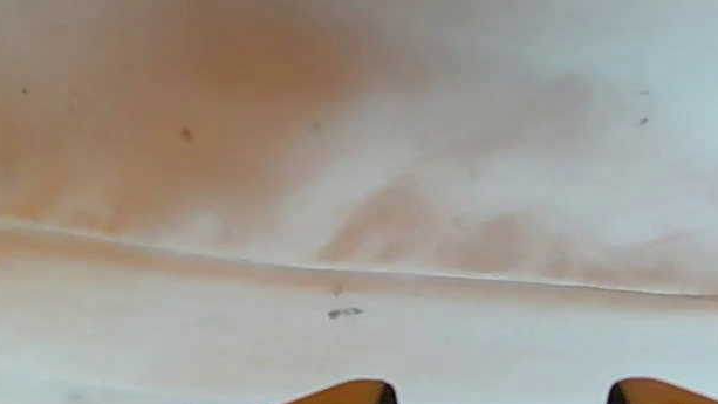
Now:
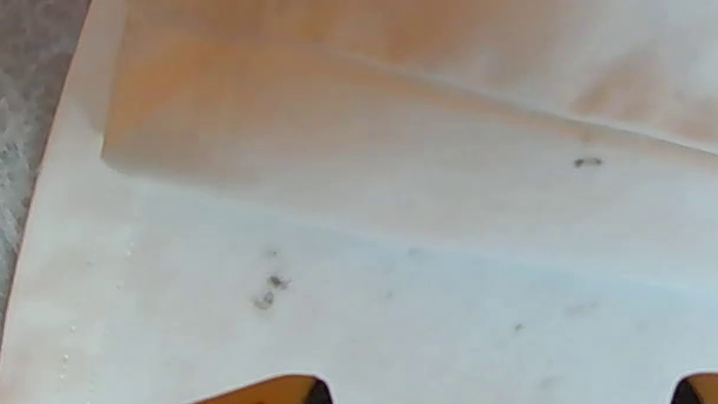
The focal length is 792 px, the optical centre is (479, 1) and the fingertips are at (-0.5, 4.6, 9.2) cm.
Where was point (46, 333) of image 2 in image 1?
out of view
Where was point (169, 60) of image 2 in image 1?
out of view
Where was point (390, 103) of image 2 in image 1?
[125, 270]
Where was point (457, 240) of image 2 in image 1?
[231, 389]
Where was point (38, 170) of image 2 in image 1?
out of view
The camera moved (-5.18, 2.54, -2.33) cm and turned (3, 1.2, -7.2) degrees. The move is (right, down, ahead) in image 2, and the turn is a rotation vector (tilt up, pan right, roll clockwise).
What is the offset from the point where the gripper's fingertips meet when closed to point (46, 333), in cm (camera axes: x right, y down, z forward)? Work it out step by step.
Match in image 1: out of view, so can't triangulate
Depth: about 12.9 cm
Right of the camera: about -8.8 cm
Down from the camera: about 6.7 cm
From the fingertips = (right, down, depth) - fingertips = (-8.8, 6.7, 12.9) - (-0.5, 4.6, 9.2) = (-8.3, 2.1, 3.7) cm
Would closing now pinch that exact spot? no
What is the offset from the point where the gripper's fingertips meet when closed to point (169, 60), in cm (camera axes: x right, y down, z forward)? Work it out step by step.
Match in image 1: out of view, so can't triangulate
Depth: about 13.1 cm
Right of the camera: about -5.5 cm
Down from the camera: about 1.0 cm
From the fingertips = (right, down, depth) - fingertips = (-5.5, 1.0, 13.1) - (-0.5, 4.6, 9.2) = (-5.0, -3.6, 3.9) cm
Would closing now pinch that exact spot? no
